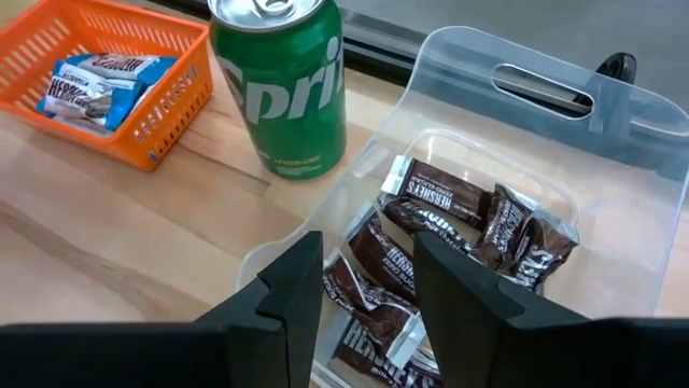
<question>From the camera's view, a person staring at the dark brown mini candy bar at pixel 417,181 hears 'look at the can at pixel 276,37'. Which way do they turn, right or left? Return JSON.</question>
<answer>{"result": "left"}</answer>
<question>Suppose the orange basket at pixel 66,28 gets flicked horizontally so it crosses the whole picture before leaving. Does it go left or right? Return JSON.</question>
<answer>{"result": "right"}</answer>
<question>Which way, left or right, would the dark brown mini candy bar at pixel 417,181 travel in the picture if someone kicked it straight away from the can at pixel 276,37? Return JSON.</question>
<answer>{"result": "right"}</answer>
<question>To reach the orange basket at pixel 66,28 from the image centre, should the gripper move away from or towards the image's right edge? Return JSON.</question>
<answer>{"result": "away from"}</answer>
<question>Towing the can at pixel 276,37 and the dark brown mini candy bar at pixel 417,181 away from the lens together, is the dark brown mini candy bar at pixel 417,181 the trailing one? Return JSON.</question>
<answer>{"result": "no"}</answer>
